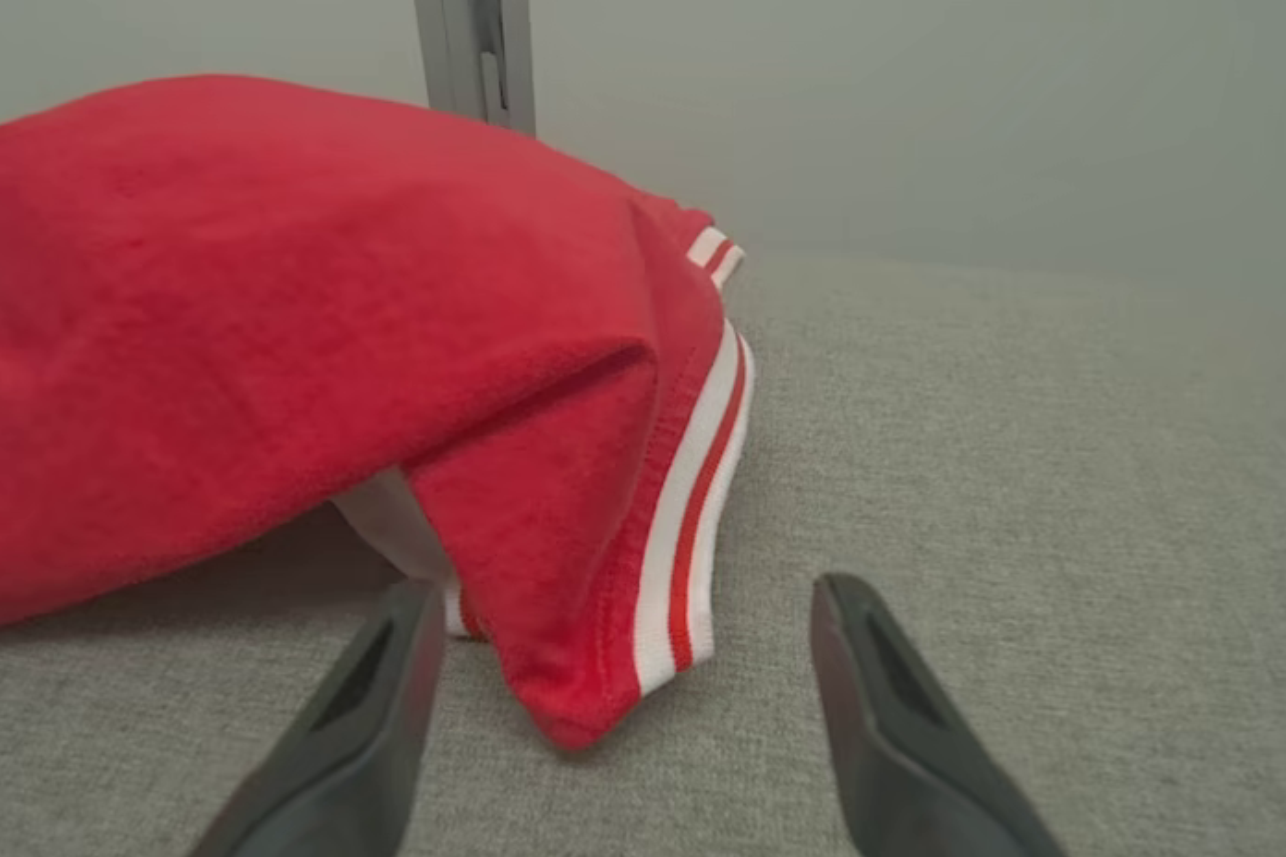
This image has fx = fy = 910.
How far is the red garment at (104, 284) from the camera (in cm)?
17.9
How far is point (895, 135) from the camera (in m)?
0.57
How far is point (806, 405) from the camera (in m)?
0.25
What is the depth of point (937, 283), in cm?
34.2
